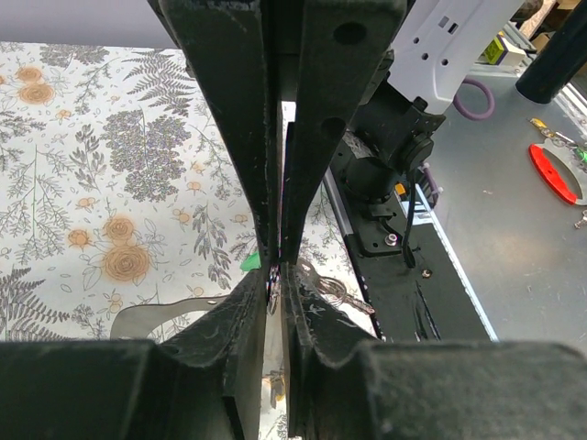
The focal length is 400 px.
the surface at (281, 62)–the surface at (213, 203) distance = 36 centimeters.
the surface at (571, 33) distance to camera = 64 centimeters.
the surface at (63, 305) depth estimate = 34 centimeters.
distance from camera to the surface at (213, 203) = 45 centimeters.
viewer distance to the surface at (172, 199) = 44 centimeters.
